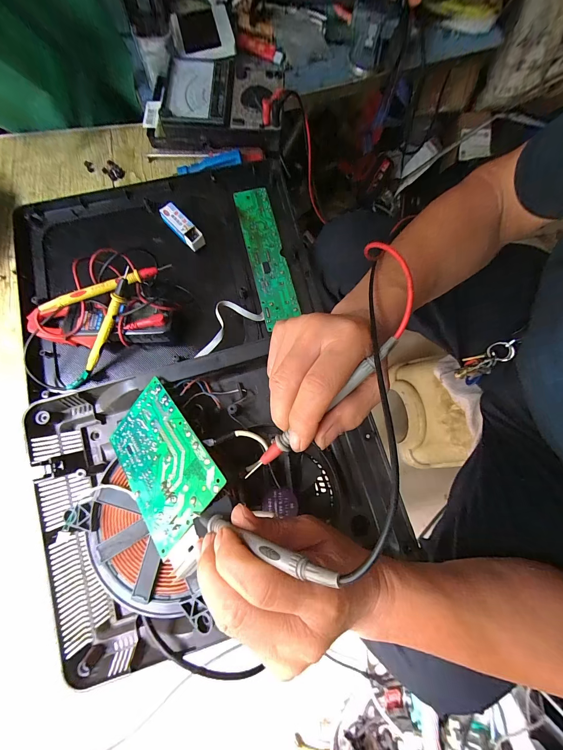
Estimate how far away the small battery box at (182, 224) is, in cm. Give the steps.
Endpoints: (162, 206), (202, 248)
Physical span ≈ 7.6 cm
Span in the image = sqrt((202 - 162)^2 + (248 - 206)^2) = 58 px
Focal length ≈ 290 px
Distance = focal length * physical span / span in the image = 290 * 7.6 / 58 = 38.0 cm
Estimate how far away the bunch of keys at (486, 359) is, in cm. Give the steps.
Endpoints: (458, 378), (516, 339)
Physical span ≈ 11.1 cm
Span in the image = sqrt((516 - 458)^2 + (378 - 339)^2) = 70 px
Distance = focal length * physical span / span in the image = 290 * 11.1 / 70 = 46.0 cm
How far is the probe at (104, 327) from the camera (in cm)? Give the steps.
Endpoints: (127, 278), (76, 389)
Physical span ≈ 13.8 cm
Span in the image = sqrt((127 - 76)^2 + (389 - 278)^2) = 122 px
Distance = focal length * physical span / span in the image = 290 * 13.8 / 122 = 32.8 cm
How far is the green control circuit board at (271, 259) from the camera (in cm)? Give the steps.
Endpoints: (249, 189), (283, 319)
Physical span ≈ 17.6 cm
Span in the image = sqrt((283 - 249)^2 + (319 - 189)^2) = 134 px
Distance = focal length * physical span / span in the image = 290 * 17.6 / 134 = 38.1 cm
